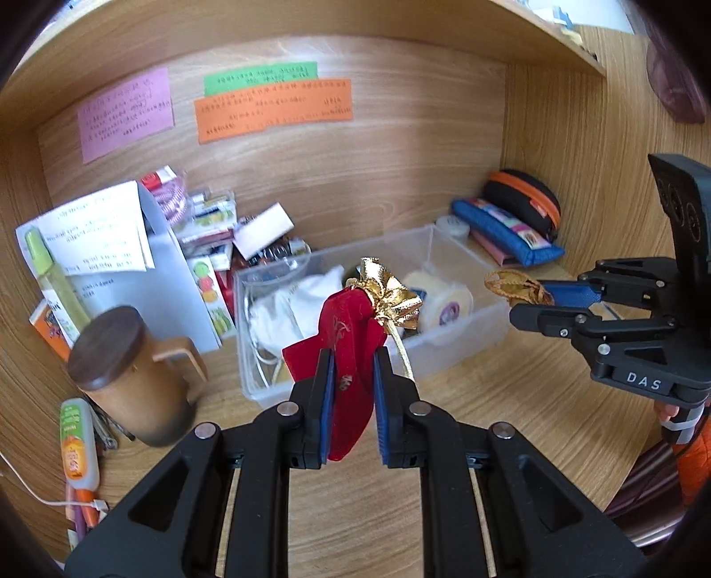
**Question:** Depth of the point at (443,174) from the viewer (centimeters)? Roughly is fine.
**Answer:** 44 centimeters

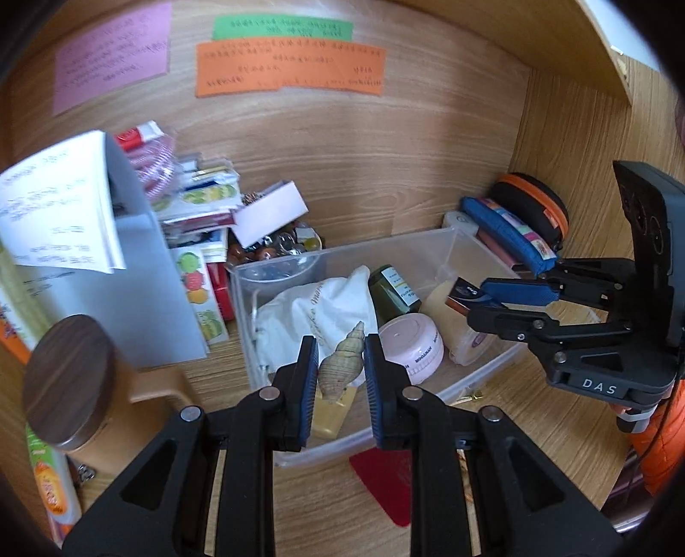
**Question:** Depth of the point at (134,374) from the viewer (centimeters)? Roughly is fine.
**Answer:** 11 centimeters

